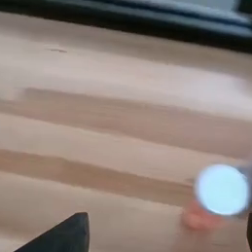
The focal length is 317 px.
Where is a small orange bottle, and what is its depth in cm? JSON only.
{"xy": [215, 195], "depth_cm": 15.5}
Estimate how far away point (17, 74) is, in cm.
25.0
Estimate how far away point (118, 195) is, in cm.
21.7
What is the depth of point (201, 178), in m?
0.158
